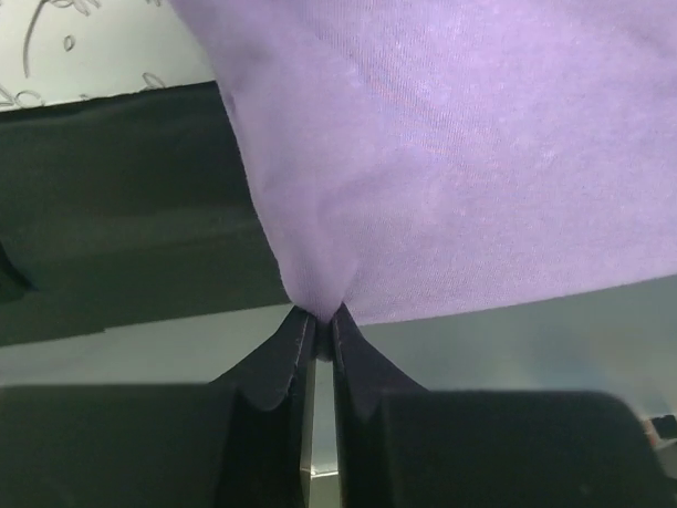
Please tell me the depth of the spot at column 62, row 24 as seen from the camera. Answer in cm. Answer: 10.7
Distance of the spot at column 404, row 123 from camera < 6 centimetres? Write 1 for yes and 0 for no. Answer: 0
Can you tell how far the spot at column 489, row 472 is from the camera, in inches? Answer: 1.2
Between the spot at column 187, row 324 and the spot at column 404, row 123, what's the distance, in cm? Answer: 16.6
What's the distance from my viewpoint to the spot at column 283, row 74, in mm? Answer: 105
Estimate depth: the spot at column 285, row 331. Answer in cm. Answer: 10.9
